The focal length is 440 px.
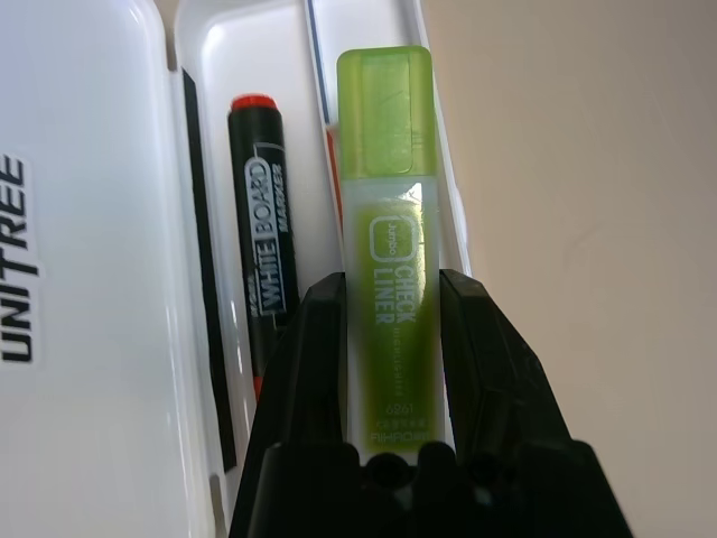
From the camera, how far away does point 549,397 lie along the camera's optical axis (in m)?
0.078

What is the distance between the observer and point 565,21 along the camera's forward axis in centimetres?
15.4

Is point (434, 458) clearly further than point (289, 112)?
No

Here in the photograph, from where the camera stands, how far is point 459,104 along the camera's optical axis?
15.3cm

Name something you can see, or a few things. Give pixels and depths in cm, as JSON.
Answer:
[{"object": "red marker", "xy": [264, 241], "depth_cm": 13.6}, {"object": "light-green stick", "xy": [385, 213], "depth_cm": 11.2}]

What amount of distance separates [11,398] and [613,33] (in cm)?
20.7

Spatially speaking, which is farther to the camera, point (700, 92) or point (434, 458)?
point (700, 92)

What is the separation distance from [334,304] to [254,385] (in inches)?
1.98

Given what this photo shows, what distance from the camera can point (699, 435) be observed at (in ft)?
0.433

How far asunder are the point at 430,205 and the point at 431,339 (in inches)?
1.34

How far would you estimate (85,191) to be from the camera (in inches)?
4.76

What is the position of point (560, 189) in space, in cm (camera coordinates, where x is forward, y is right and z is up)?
(14.6, 6.7, 2.7)

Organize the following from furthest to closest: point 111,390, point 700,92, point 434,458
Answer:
point 700,92 > point 111,390 > point 434,458

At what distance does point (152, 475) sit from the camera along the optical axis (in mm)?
121

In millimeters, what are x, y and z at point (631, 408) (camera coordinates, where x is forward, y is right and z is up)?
(135, 84, -42)

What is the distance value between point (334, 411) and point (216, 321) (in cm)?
7.7

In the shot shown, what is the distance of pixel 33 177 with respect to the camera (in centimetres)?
11.0

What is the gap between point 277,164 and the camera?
14.1 cm
